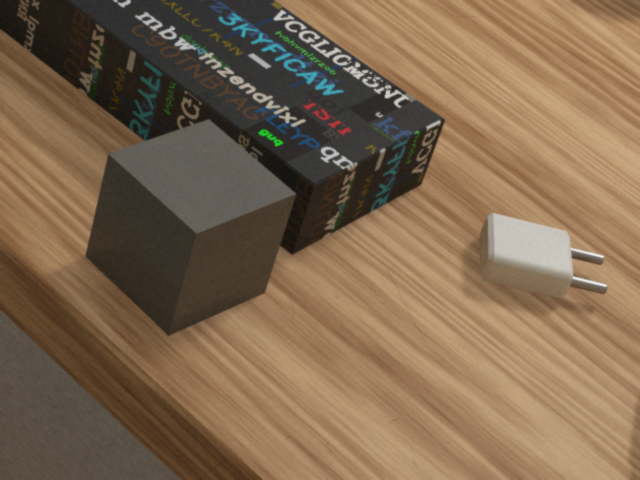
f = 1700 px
The cube located at (188, 225) — depth?
Options: 584 mm | 308 mm | 162 mm | 1107 mm
584 mm
Is pixel (454, 26) set back farther from the camera than the plug located at (532, 257)?
Options: Yes | No
Yes
How far away from the viewer does pixel (134, 135) sit?
Options: 699 mm | 158 mm | 333 mm | 1467 mm
699 mm
What's the length of the vector from pixel (134, 135) to the cube located at (188, 225)?
Options: 125 mm | 67 mm
125 mm
Ranking pixel (373, 0) and pixel (299, 36) by distance from the camera, which comes out farther?
Options: pixel (373, 0) | pixel (299, 36)
pixel (373, 0)
camera to pixel (212, 178) distance pls
Options: 608 mm | 948 mm | 1478 mm
608 mm
